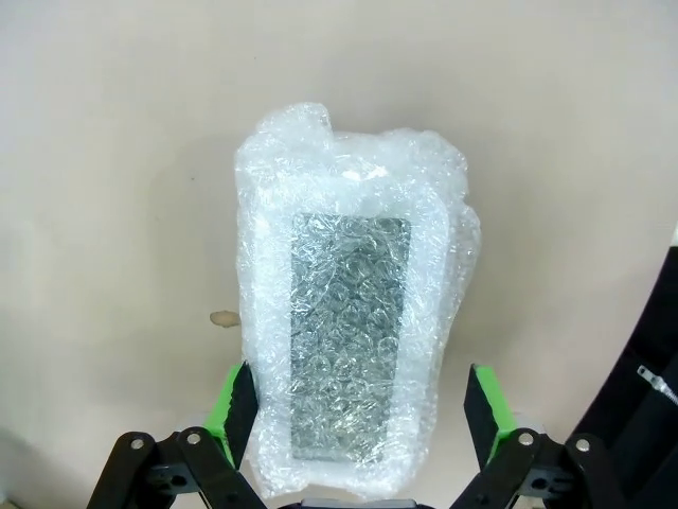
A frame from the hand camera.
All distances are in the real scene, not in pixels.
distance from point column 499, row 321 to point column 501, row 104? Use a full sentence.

The segment joining point column 499, row 321 and point column 501, row 104 has a length of 112 millimetres.

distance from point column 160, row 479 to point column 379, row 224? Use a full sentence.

The segment joining point column 160, row 479 and point column 379, row 224 has a length of 104 millimetres.

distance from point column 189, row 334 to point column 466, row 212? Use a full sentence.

The segment joining point column 189, row 334 and point column 466, row 212 has a length of 150 millimetres.

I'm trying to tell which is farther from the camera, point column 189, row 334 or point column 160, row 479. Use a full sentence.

Between point column 189, row 334 and point column 160, row 479, the object deeper in the scene is point column 189, row 334.

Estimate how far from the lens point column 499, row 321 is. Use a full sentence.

Point column 499, row 321 appears at a camera distance of 192 millimetres.

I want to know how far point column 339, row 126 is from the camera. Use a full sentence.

The range from the camera to point column 339, row 126 is 166 millimetres.

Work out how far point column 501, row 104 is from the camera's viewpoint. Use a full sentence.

The depth at point column 501, row 104 is 163 millimetres.

